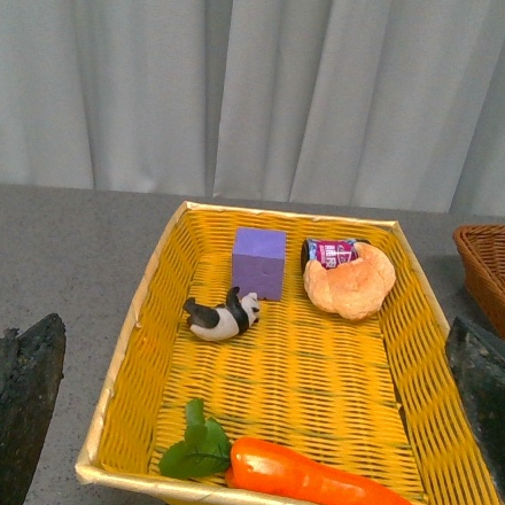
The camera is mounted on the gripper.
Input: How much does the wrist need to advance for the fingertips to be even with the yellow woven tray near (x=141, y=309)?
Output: 251 mm
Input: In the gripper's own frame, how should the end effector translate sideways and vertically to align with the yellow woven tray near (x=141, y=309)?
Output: left: 71 mm, down: 188 mm
